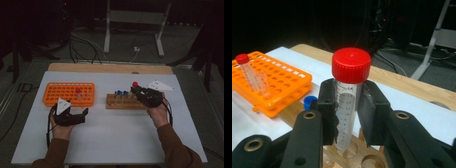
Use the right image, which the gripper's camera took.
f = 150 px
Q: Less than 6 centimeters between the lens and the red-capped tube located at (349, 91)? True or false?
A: False
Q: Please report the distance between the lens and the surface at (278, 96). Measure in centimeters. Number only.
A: 28.3
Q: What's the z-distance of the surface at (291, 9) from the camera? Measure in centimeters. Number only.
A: 137.3
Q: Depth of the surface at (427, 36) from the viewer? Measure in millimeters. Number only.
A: 1929
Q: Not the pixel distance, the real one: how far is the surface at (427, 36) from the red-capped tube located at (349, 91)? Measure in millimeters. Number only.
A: 2187
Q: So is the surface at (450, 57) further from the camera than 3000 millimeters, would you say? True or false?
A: False
